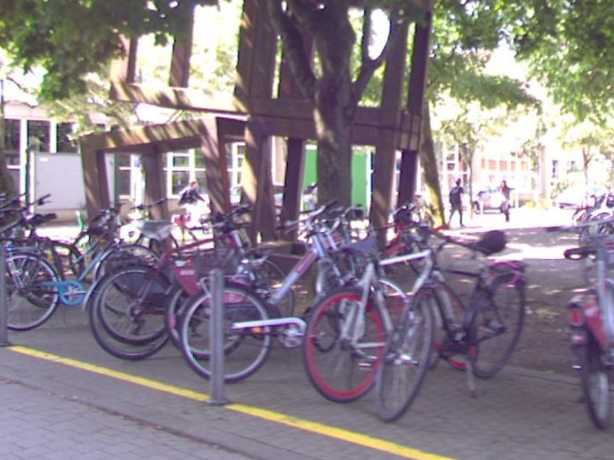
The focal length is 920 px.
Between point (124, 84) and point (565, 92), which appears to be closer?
point (124, 84)

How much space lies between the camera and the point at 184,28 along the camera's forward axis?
7175 millimetres

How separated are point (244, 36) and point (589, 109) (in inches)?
1008

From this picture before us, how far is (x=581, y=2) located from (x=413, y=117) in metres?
3.05

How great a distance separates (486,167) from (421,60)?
42.7 meters

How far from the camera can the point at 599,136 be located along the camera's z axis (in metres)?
40.4

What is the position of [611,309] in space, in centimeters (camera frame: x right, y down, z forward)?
(311, 80, 912)

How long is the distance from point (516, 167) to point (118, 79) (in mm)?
47663

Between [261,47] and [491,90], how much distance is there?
1182 cm

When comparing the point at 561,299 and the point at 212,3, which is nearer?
the point at 212,3

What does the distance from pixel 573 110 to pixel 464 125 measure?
4886 mm

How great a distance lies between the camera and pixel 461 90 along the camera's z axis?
22.7 meters

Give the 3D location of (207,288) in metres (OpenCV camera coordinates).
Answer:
(-0.72, 0.42, 7.07)

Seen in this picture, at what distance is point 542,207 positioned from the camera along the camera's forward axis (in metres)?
54.3

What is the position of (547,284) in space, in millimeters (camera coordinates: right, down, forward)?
(3242, 715, 12105)

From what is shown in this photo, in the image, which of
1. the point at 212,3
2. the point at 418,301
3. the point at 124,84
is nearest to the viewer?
the point at 212,3

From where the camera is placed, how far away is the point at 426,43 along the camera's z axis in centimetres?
1455

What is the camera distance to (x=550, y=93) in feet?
116

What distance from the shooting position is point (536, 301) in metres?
9.72

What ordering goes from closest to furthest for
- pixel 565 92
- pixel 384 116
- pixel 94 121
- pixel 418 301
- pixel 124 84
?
pixel 418 301 < pixel 384 116 < pixel 124 84 < pixel 565 92 < pixel 94 121

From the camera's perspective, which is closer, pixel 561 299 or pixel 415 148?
pixel 561 299

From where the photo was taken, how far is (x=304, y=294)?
1146 cm

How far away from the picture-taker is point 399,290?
1173 cm
